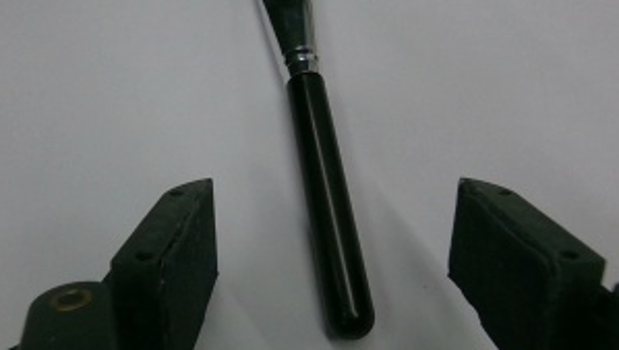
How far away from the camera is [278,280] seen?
11.5 centimetres

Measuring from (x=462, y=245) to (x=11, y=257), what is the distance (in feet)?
0.356

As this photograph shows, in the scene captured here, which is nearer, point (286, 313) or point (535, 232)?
point (535, 232)

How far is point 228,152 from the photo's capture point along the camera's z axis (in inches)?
5.17

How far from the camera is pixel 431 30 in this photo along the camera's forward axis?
16.1 cm

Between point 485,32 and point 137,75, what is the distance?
0.397ft

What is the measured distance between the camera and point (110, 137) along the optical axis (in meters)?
0.130

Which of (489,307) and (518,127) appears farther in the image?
(518,127)

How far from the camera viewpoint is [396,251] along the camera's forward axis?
121mm

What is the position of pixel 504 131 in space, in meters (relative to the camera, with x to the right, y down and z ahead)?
(0.061, -0.014, 0.144)

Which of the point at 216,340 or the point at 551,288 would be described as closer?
the point at 551,288

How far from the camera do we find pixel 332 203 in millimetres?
117

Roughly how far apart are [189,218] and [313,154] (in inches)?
2.07

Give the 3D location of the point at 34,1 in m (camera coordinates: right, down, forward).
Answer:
(-0.094, -0.060, 0.151)

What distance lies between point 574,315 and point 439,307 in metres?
0.050

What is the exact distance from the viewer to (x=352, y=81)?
0.147 meters

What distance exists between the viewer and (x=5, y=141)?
0.413 ft

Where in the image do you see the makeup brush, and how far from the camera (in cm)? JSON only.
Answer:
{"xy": [326, 193], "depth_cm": 11.9}
